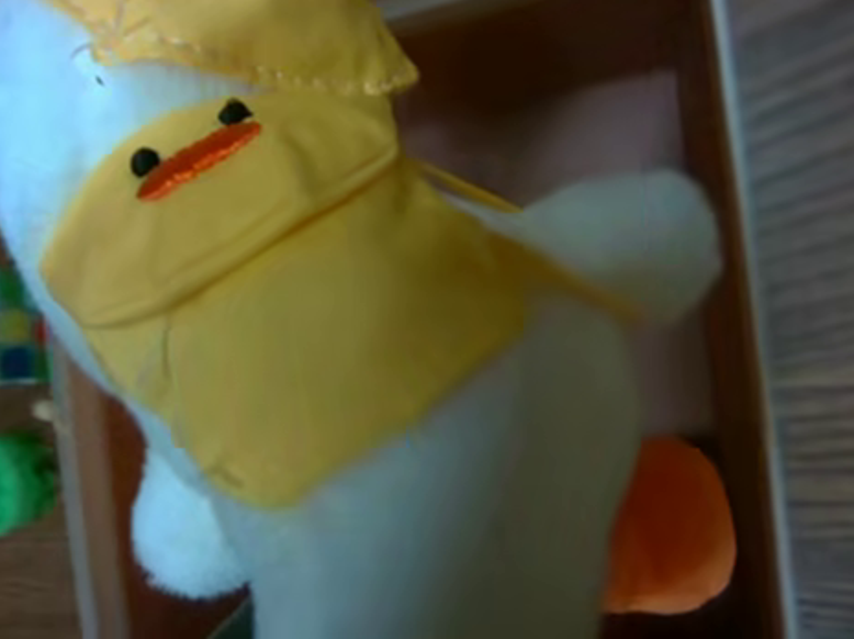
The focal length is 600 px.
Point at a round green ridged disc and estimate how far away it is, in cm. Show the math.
Pixel: (4, 491)
Edges: (2, 436), (2, 535)
Span in the image = 535 - 436 = 99 px
Real span: about 5.3 cm
Distance = focal length * real span / span in the image = 600 * 5.3 / 99 = 32.1 cm
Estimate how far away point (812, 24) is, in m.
0.189
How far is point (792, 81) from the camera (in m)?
0.192
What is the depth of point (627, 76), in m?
0.209
